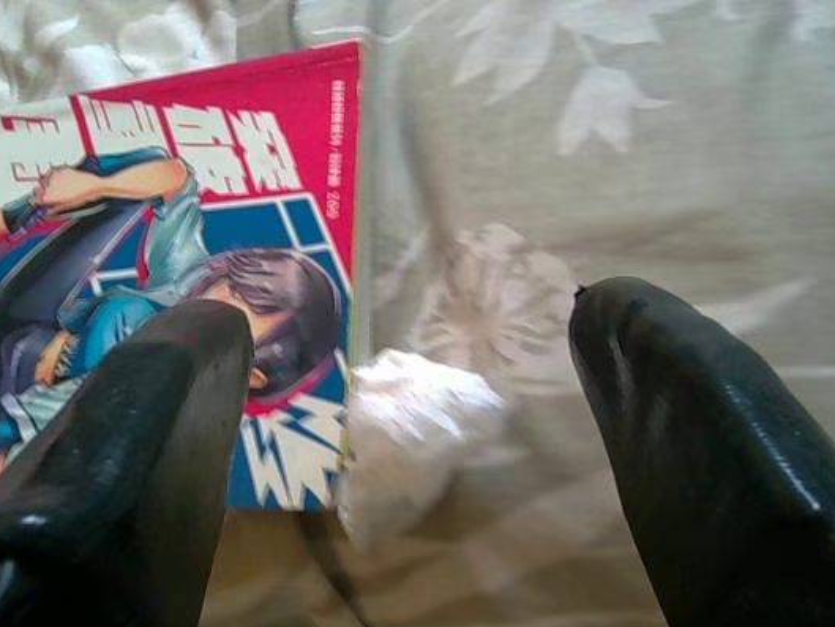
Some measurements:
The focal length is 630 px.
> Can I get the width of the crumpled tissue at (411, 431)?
Approximately 5.2 cm
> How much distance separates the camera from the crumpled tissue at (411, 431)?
Approximately 18.1 cm
